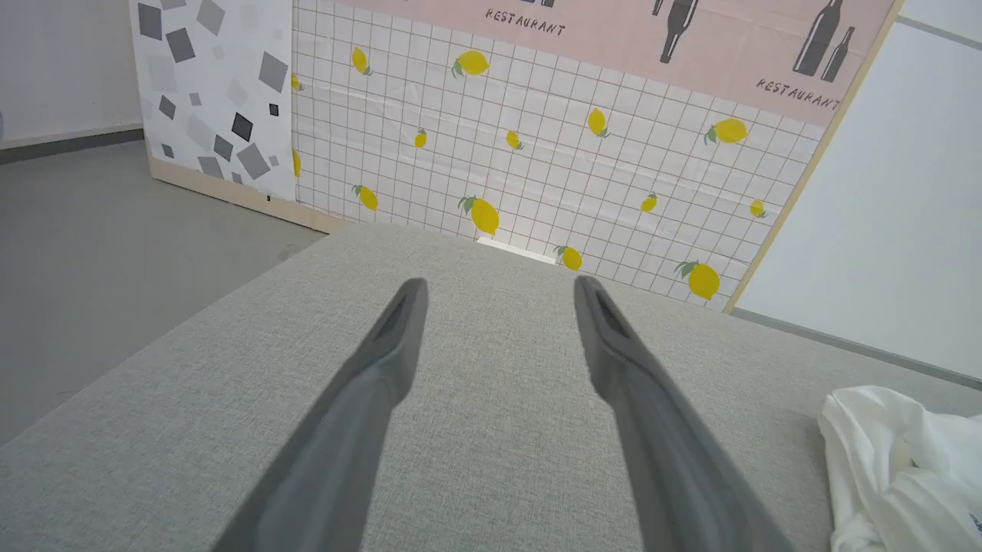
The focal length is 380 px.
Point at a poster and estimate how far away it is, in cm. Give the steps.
Pixel: (588, 131)
Opposite edges: (299, 155), (813, 155)
Apparent span = 813 - 299 = 514 px
Actual span ≈ 125.6 cm
Distance from the camera = focal length × actual span / apparent span = 380 × 125.6 / 514 = 92.9 cm
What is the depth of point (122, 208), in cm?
108.1
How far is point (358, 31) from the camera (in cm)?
88.0
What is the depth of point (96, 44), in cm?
122.2
